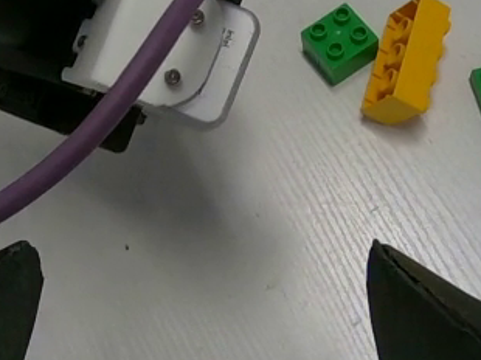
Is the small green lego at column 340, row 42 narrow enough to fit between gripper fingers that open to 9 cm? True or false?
True

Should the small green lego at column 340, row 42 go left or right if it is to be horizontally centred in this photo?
Left

